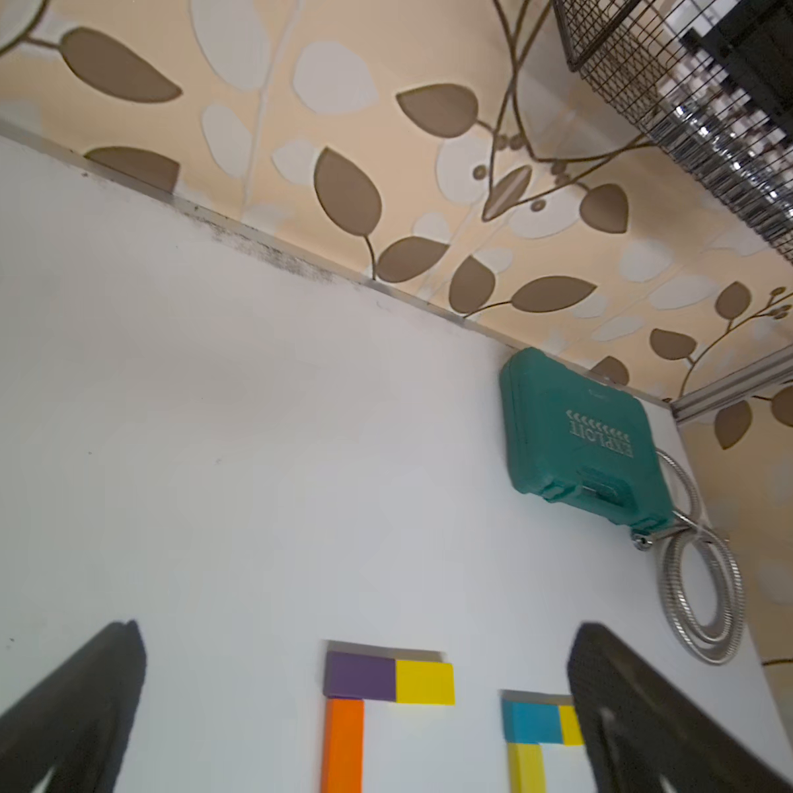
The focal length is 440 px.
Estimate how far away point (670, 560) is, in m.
0.590
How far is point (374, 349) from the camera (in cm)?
54.7
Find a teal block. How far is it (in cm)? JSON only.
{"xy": [532, 722], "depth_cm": 41.1}
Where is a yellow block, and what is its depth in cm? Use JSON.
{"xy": [422, 679], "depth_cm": 38.3}
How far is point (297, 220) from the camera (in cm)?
56.0
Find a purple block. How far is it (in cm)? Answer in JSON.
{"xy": [356, 675], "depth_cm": 36.1}
